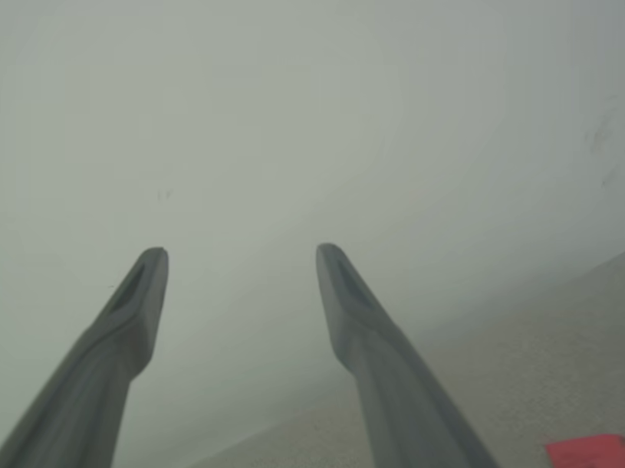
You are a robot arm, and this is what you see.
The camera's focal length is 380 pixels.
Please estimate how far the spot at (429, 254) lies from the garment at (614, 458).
37.0 centimeters
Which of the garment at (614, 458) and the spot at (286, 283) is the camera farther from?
the spot at (286, 283)
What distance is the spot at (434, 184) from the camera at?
59.1 centimeters
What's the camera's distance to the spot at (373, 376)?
7.2 centimeters
